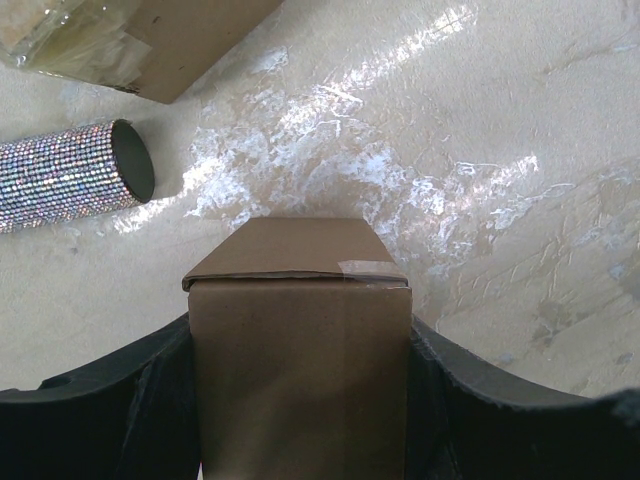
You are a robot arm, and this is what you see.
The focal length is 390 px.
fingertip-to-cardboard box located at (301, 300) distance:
0.046 metres.
